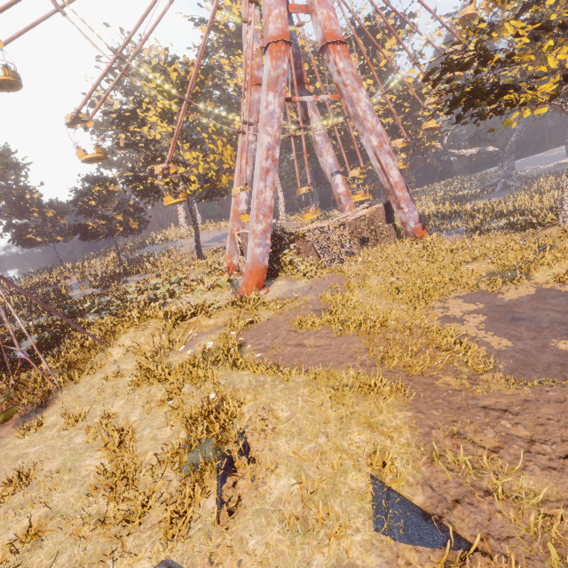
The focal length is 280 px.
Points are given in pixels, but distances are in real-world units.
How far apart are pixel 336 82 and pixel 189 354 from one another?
71.1ft

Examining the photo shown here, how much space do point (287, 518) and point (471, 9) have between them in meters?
40.9

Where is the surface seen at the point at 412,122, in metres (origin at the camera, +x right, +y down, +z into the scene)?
(19.69, -24.86, 43.59)

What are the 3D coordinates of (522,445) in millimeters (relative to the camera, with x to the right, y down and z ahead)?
(4376, 2974, 5215)

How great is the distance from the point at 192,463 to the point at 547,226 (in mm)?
23209

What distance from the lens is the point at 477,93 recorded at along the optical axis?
13.3 m

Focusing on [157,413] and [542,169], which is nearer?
[157,413]

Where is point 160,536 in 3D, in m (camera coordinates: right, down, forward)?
(-2.23, 4.56, 5.12)

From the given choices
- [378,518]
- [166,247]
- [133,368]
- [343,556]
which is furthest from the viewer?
[166,247]

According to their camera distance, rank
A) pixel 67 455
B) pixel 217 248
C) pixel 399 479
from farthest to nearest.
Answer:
pixel 217 248 → pixel 67 455 → pixel 399 479

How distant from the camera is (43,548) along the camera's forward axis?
5.30 metres

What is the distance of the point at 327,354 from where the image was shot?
994 centimetres

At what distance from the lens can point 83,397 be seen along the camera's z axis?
33.9 ft

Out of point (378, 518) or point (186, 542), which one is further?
point (186, 542)

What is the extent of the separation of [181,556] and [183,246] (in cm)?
4490

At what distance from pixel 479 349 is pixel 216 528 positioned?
8838mm

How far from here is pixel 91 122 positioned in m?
18.5

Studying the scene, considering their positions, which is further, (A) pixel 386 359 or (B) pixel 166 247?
(B) pixel 166 247

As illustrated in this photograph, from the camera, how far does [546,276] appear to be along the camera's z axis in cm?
1335

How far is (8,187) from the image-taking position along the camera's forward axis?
1633 inches

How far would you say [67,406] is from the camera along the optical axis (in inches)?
391

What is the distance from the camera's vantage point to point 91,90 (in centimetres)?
1716

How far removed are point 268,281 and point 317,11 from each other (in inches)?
739
